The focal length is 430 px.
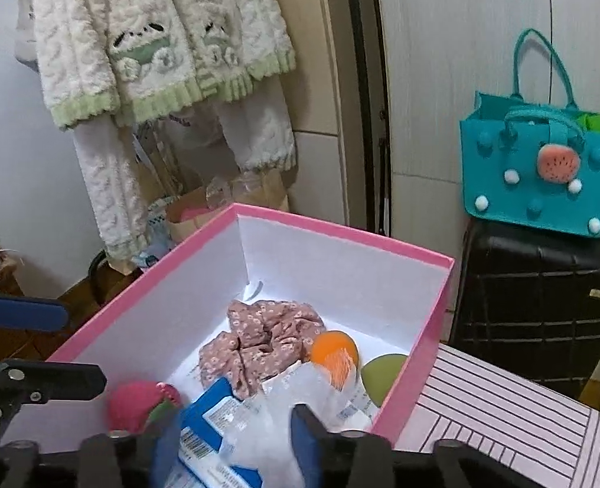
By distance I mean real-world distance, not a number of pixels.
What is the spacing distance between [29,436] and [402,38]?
90.7 cm

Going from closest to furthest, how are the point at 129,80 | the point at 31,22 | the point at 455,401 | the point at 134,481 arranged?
the point at 134,481 → the point at 455,401 → the point at 129,80 → the point at 31,22

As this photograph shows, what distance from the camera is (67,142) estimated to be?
1288mm

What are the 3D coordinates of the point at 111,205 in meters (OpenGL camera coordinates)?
(-0.391, 0.090, -0.871)

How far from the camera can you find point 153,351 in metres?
0.341

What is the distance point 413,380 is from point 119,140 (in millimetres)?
779

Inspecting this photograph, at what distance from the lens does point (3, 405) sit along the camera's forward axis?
0.422ft

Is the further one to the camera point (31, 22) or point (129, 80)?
point (31, 22)

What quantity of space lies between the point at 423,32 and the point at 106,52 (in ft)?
1.999

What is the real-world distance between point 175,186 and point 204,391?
46.52 inches

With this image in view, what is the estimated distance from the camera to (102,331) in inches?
11.42

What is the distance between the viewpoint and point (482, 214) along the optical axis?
2.559ft

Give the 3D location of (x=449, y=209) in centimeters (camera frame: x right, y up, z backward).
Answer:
(34.9, 8.8, -98.9)

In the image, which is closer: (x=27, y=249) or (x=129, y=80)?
(x=129, y=80)

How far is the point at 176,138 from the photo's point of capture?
1.346m

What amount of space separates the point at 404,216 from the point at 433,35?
0.443 metres

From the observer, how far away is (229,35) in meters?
0.910

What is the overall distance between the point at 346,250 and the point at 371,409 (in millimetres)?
127

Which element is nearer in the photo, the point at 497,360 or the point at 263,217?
the point at 263,217

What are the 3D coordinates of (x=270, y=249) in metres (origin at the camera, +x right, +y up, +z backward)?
(-0.027, -0.005, -0.405)

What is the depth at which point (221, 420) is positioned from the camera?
0.307 metres

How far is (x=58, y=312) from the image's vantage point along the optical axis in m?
0.205

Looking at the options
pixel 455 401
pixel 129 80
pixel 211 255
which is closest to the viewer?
pixel 455 401
